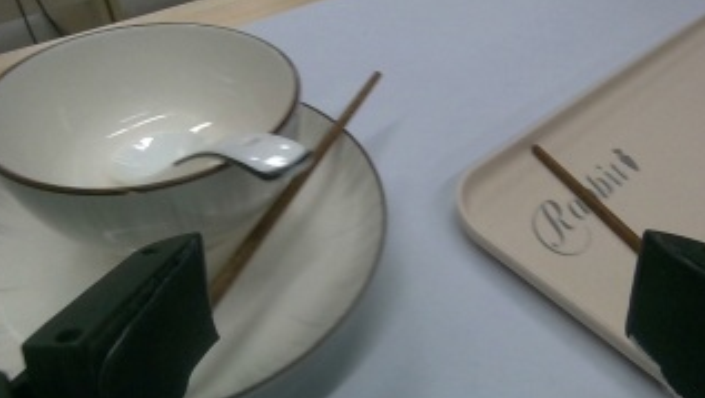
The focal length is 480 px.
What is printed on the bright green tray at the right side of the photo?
The tray is beige rather than bright green, and it bears the word "Rabbit".
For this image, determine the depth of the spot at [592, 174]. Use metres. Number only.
0.271
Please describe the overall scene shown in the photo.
A pale bowl with a dark rim holds a shiny spoon and sits on a matching plate, across which a brown chopstick rests. To the right, another chopstick lies on a beige tray with lettering on it. The items are on a pale surface, and the dark jaws of a gripper appear at the lower left and lower right.
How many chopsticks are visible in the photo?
Two chopsticks.
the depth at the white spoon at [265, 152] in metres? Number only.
0.143
